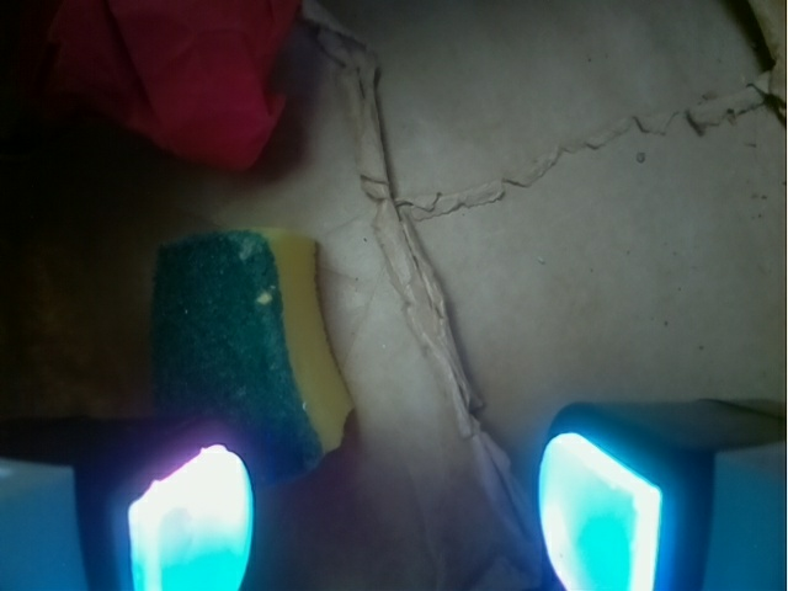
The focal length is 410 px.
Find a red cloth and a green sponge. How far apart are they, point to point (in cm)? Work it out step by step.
Red cloth: at (172, 73), depth ≈ 6.9 cm
Green sponge: at (238, 350), depth ≈ 7.8 cm
Gap across the image ≈ 5.1 cm
Depth gap = 7.8 − 6.9 = 0.9 cm
Distance = √(gap across the image² + depth gap²) = √(5.1² + 0.9²) = 5.2 cm
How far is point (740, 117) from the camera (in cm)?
8.8
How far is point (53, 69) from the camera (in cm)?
6.2
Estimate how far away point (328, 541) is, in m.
0.104
